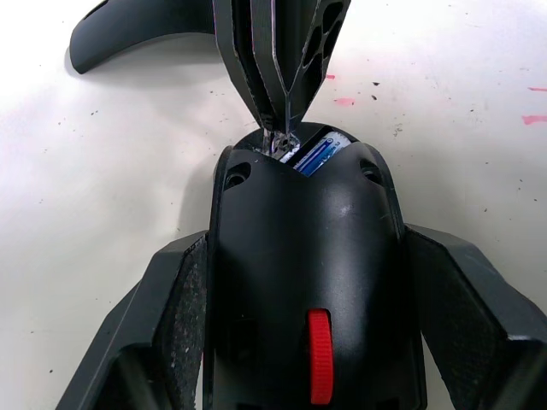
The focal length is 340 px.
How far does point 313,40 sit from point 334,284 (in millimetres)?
62

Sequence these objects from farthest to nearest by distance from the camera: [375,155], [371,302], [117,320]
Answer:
1. [375,155]
2. [371,302]
3. [117,320]

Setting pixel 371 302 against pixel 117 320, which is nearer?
pixel 117 320

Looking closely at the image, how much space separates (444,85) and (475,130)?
2.9cm

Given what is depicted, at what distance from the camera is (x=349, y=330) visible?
0.078 metres

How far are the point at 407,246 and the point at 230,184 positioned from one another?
2.11 inches

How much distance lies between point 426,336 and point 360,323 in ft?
0.057

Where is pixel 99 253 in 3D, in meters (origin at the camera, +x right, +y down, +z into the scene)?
(-0.061, 0.017, 0.117)

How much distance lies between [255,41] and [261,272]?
0.188ft

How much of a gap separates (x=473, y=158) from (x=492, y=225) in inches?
1.19

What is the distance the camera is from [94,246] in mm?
119

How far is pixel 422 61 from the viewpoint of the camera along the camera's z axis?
166 millimetres

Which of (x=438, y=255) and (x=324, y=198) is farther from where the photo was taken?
(x=324, y=198)

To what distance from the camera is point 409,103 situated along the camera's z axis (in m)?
0.151

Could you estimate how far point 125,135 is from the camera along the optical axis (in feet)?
0.483

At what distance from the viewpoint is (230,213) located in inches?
3.81

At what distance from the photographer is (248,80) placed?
3.67 inches

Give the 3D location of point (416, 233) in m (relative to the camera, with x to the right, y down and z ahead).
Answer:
(0.037, 0.008, 0.087)

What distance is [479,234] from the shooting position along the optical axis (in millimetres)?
116

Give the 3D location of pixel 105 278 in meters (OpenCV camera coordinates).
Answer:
(-0.056, 0.025, 0.112)

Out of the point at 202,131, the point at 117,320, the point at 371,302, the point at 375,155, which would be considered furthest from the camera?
the point at 202,131

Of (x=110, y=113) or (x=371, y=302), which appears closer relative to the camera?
(x=371, y=302)

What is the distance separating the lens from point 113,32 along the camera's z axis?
6.43 inches
